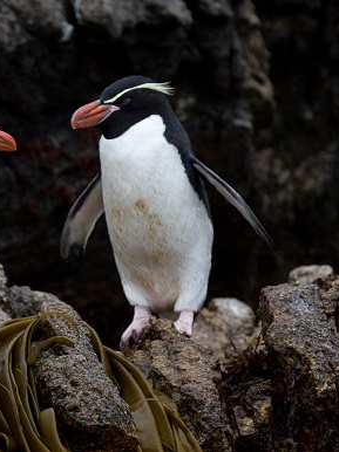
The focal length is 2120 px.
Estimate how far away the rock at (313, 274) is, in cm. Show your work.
Edges: (288, 276), (333, 272)
Physical size ~ 27.1 cm
Size in pixels = sqrt((333 - 288)**2 + (276 - 272)**2) = 45 px
Depth = focal length * physical size / size in pixels = 2120 * 27.1 / 45 = 1276.7 cm
